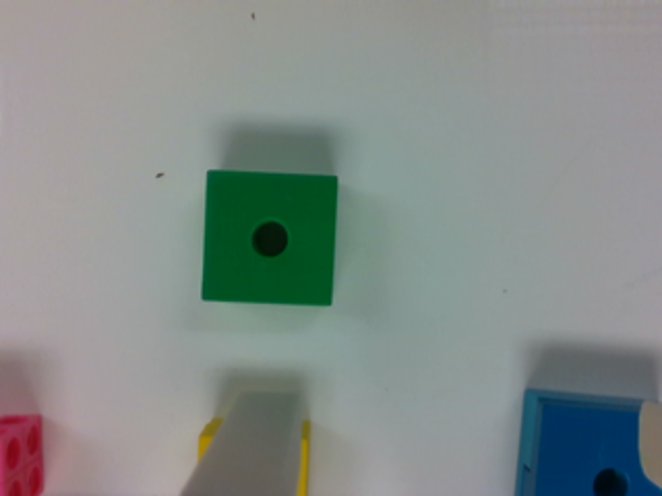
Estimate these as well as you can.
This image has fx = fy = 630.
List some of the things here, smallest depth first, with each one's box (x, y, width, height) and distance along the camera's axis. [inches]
- blue cube: [515, 391, 147, 105], 11.4 in
- pink cube: [0, 415, 43, 81], 11.6 in
- yellow cube: [199, 417, 111, 79], 11.9 in
- green cube: [203, 169, 134, 137], 12.0 in

